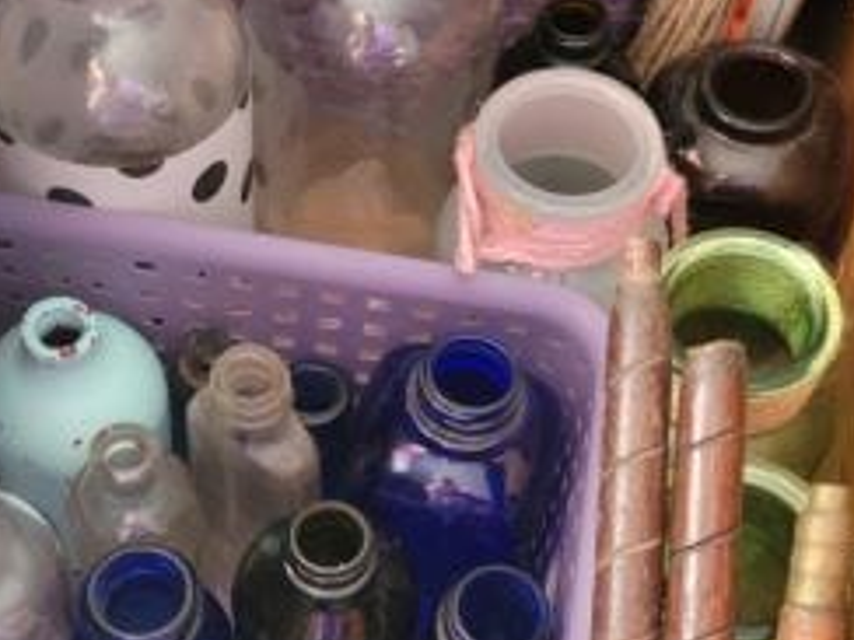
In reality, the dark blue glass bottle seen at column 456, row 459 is 66 millimetres wide.
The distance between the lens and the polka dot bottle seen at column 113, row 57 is 816 millimetres.
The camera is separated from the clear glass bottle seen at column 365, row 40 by 901 millimetres.
